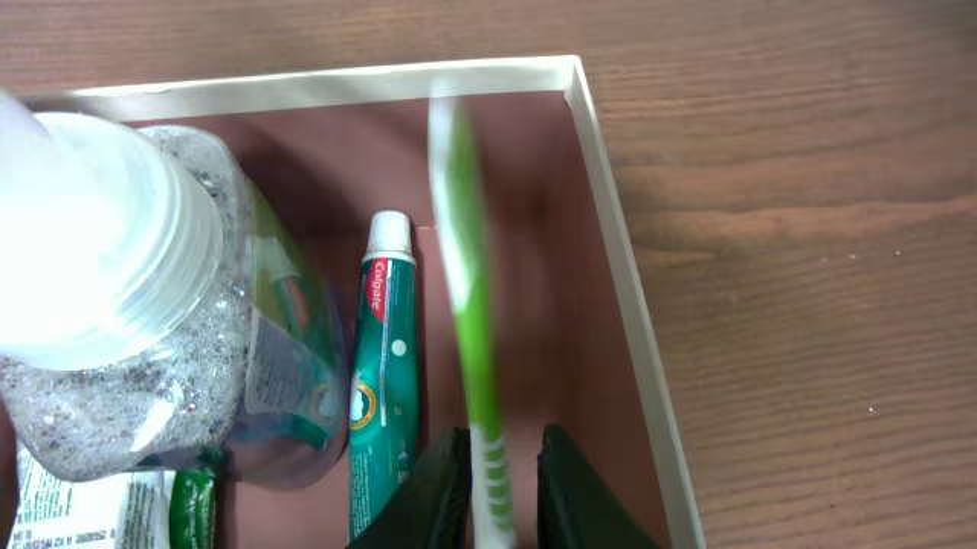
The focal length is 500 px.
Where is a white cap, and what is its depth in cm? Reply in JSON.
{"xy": [110, 218], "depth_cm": 7.4}
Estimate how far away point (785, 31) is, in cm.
27.1
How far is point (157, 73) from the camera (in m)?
0.249
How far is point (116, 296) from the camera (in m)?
0.076
